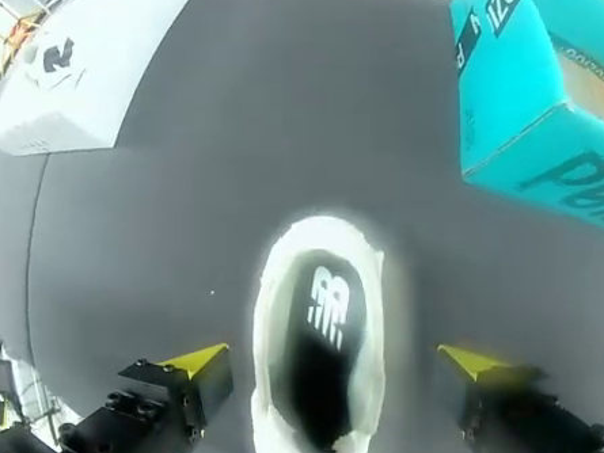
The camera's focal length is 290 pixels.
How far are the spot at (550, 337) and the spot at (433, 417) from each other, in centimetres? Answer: 16.1
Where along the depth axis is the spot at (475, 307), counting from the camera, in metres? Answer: 0.227
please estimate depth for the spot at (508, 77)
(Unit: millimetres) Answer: 146
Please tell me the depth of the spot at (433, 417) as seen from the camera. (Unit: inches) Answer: 8.6
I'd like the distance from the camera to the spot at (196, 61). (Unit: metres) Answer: 0.301
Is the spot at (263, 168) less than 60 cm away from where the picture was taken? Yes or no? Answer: yes
